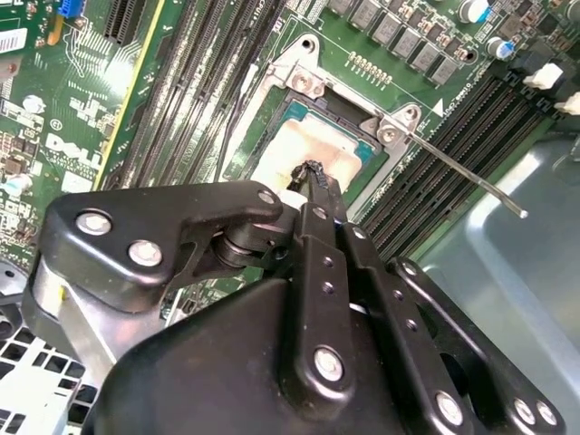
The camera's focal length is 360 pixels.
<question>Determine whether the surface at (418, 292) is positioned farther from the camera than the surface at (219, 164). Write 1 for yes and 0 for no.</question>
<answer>0</answer>
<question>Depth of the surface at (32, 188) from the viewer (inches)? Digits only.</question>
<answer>7.2</answer>
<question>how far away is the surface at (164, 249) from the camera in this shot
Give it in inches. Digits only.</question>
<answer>3.0</answer>
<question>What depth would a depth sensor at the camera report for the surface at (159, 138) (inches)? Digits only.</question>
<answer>6.5</answer>
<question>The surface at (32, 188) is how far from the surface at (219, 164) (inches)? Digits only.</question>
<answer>3.9</answer>
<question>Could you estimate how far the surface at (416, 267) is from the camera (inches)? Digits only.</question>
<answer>5.0</answer>
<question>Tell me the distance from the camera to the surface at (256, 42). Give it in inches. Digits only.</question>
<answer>5.8</answer>
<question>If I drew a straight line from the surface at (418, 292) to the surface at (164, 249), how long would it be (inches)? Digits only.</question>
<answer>3.1</answer>
